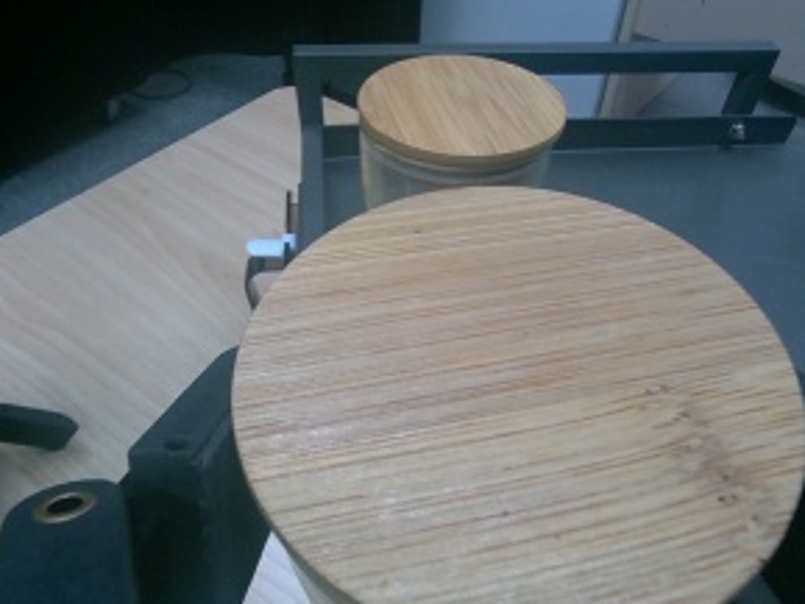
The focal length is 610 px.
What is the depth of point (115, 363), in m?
0.35
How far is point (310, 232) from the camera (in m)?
0.22
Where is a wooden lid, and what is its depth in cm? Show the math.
Location: (522, 418)
Opposite edges: (235, 421), (803, 421)
Size in pixels = 803 - 235 = 568 px
True size: about 5.4 cm
Depth = focal length * true size / size in pixels = 610 * 5.4 / 568 = 5.8 cm
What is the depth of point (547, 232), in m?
0.07
